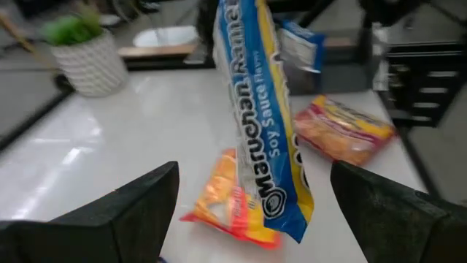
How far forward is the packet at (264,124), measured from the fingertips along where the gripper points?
3.1 centimeters
